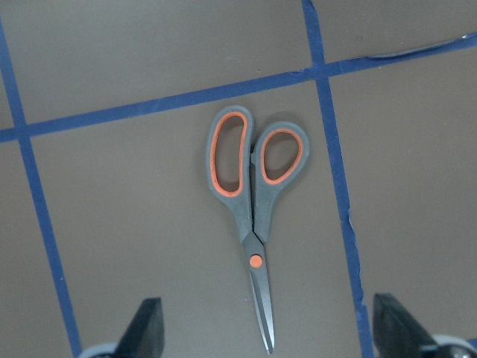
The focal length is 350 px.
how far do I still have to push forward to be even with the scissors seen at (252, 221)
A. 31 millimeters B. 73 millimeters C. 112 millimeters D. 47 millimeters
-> C
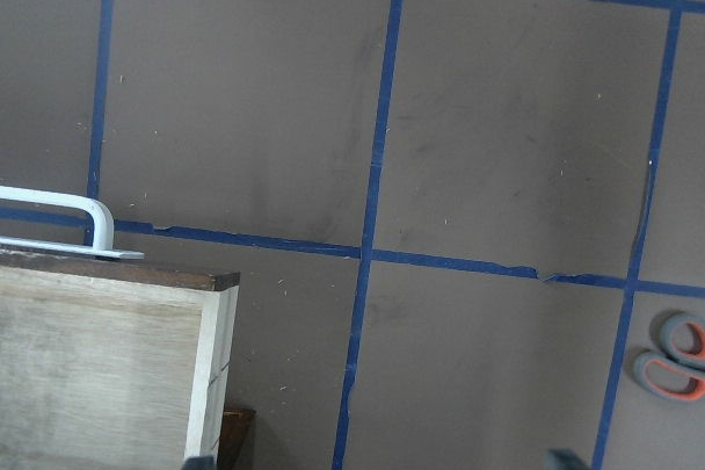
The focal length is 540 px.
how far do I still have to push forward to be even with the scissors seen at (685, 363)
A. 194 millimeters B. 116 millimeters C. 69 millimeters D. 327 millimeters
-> D
